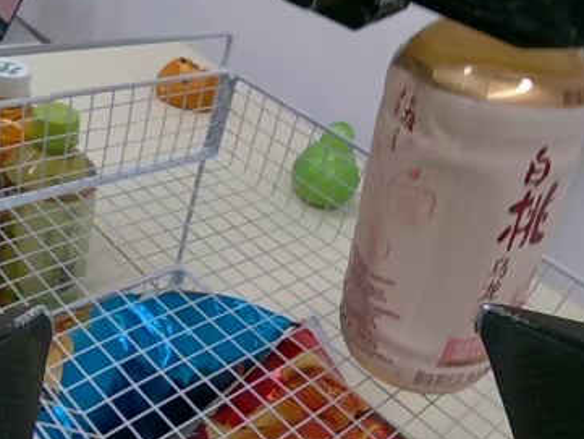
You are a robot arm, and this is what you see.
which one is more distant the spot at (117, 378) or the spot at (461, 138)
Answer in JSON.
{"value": "spot at (117, 378)"}
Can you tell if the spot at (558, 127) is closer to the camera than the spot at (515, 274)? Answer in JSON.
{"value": true}
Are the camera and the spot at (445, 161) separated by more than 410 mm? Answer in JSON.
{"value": false}
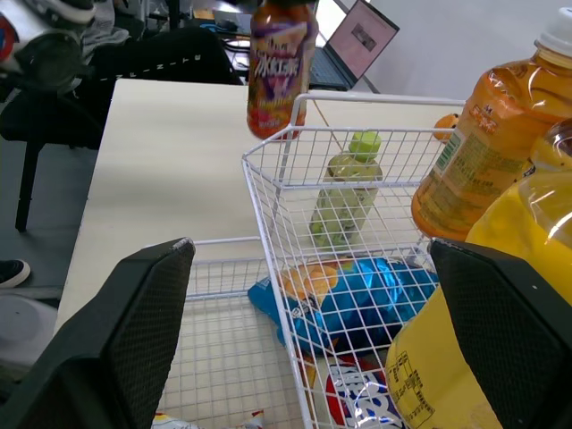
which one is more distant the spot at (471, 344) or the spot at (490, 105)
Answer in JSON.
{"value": "spot at (490, 105)"}
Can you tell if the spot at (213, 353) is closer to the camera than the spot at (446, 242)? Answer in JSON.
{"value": false}
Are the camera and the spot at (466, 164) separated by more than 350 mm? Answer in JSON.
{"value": false}
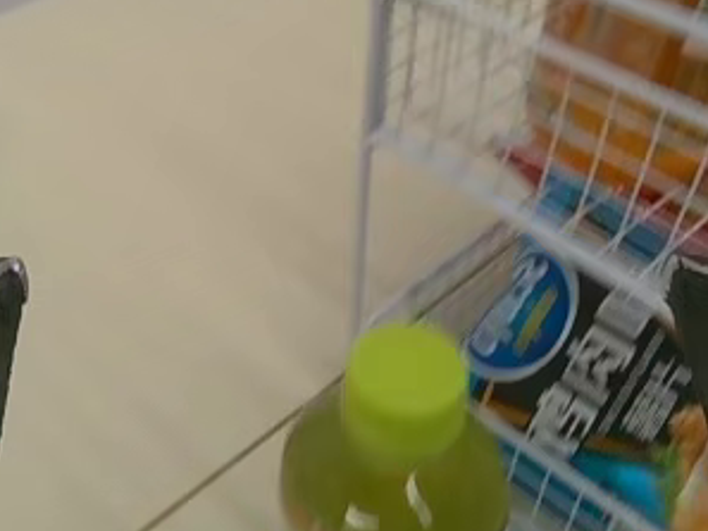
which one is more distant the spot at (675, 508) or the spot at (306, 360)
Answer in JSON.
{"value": "spot at (306, 360)"}
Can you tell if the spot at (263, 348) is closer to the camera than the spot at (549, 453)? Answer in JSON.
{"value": false}
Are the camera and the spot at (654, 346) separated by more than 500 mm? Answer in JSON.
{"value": false}
